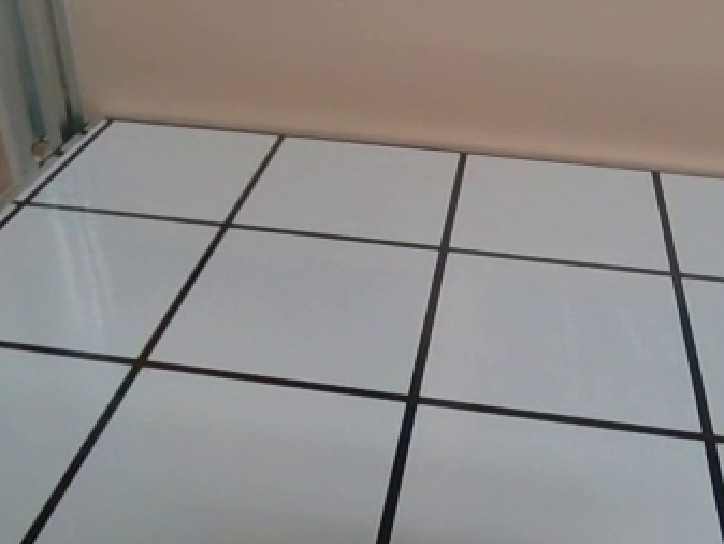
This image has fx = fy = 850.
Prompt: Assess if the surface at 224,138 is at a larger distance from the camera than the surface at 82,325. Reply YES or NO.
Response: YES.

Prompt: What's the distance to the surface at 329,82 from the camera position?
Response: About 0.49 m.

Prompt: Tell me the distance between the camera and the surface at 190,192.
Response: About 0.42 m.

